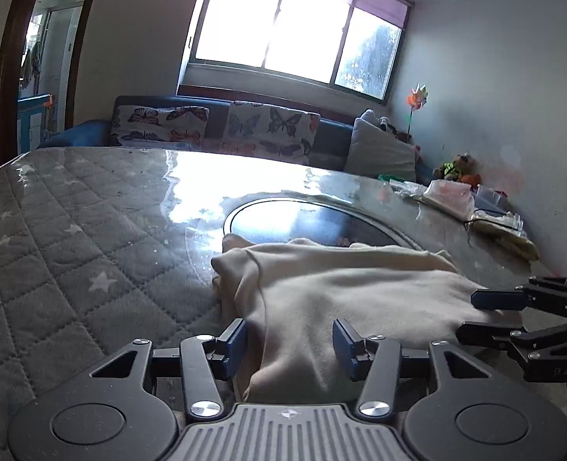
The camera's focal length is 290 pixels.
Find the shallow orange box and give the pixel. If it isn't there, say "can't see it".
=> can't see it
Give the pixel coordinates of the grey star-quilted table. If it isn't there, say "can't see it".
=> (74, 231)
